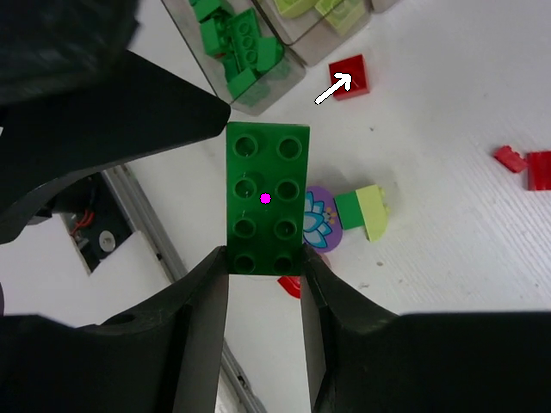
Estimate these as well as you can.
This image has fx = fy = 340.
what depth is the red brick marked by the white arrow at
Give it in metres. It's roughly 0.308 m from the lens.
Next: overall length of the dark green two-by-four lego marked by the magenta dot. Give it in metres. 0.061 m end to end.
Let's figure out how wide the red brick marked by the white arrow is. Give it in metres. 0.032 m wide.
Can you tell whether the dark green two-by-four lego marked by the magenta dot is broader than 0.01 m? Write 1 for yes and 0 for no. 1
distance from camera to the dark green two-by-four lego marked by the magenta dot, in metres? Around 0.133 m.
